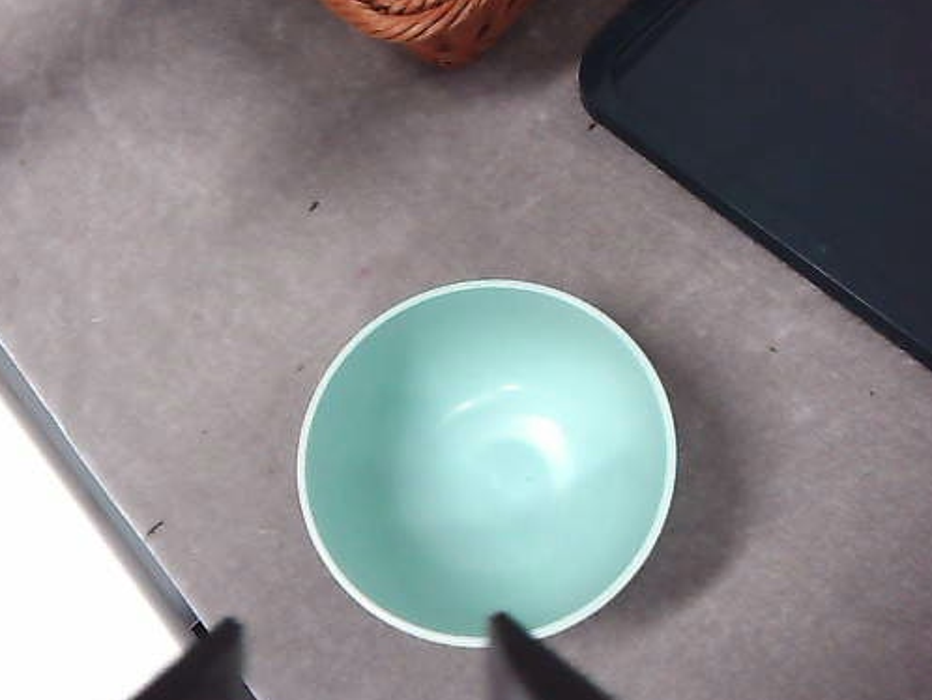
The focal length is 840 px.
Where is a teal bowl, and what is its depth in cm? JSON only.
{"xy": [485, 463], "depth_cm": 32.2}
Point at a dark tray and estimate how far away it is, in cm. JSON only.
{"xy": [792, 107], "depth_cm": 32.2}
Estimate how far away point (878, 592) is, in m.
0.272
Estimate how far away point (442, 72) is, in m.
0.378
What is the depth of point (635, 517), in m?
0.276
